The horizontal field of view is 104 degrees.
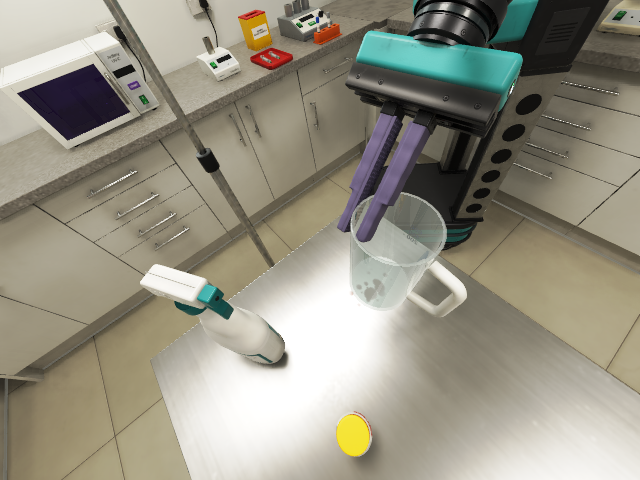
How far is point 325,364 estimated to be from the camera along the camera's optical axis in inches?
16.60

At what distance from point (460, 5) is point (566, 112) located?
1307mm

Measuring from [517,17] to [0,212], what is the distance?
164.3 cm

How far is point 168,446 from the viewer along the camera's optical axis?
1.109m

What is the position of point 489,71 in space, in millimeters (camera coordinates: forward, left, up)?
(180, -122, 121)

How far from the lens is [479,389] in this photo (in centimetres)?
37.2

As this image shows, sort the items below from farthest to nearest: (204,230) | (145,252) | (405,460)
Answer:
(204,230), (145,252), (405,460)

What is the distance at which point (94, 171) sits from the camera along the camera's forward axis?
0.945 m

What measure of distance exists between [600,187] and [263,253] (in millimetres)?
1476

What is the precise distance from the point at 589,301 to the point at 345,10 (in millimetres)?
2055

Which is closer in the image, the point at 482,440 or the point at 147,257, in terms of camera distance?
the point at 482,440

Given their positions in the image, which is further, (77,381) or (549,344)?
(77,381)

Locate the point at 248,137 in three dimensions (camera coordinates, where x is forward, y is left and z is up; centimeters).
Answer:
(131.4, 37.5, 53.7)

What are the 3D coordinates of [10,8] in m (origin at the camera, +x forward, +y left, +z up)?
(0.937, 1.157, 0.865)

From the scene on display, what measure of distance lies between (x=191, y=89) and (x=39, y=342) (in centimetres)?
143.3

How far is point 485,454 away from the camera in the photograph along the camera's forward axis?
0.332 metres

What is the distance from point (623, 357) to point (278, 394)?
1.517 metres

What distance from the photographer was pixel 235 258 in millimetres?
1644

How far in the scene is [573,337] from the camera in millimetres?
1125

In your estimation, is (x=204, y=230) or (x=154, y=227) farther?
(x=204, y=230)

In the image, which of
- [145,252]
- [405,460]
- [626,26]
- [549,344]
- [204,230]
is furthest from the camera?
[204,230]

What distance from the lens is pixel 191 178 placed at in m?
1.237

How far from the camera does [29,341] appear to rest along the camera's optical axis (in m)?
1.195
